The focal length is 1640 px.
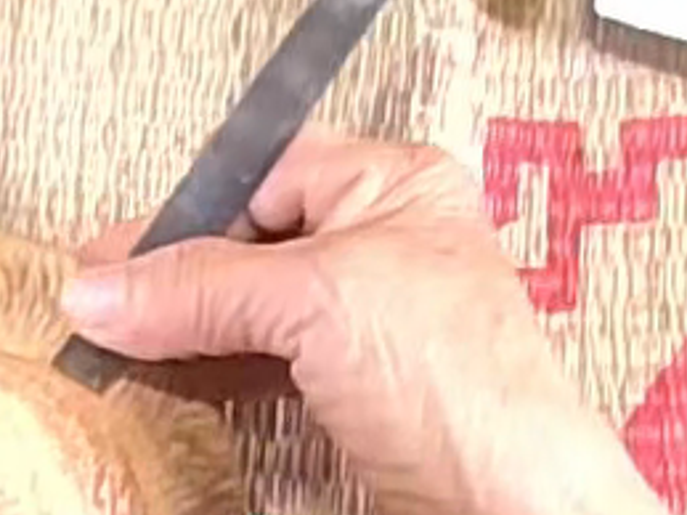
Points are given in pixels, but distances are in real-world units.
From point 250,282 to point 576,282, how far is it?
0.126 metres

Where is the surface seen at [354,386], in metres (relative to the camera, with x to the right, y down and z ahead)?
(0.002, 0.024, 0.310)

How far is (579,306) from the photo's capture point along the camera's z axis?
42.1 centimetres

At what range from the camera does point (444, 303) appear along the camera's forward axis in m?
0.314

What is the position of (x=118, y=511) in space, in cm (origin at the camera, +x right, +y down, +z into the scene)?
(-4.5, 5.1, 32.8)

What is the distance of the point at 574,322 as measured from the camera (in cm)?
42.0

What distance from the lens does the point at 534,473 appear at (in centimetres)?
30.5

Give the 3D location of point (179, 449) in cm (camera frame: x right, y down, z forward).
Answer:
(-3.5, 4.1, 34.9)

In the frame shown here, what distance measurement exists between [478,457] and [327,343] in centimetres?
3.5

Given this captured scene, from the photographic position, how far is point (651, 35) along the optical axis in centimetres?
42.1

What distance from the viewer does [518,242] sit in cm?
42.0

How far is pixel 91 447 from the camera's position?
0.330 m

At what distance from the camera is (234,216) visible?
34.5cm

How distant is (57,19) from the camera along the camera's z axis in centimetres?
41.4
